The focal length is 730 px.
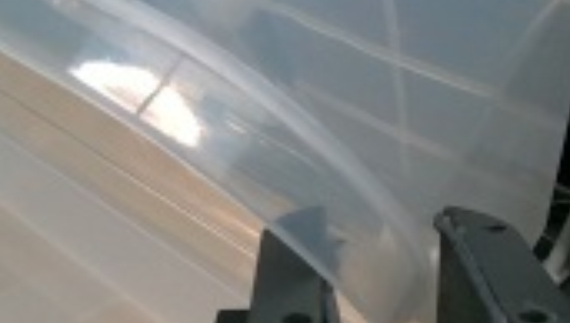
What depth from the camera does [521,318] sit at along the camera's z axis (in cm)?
7.7

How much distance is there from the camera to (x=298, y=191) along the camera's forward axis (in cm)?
10.1

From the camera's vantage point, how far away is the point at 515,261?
8.9 cm

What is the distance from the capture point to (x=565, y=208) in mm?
1866

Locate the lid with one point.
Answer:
[171,68]

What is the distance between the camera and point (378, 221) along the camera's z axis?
100 mm
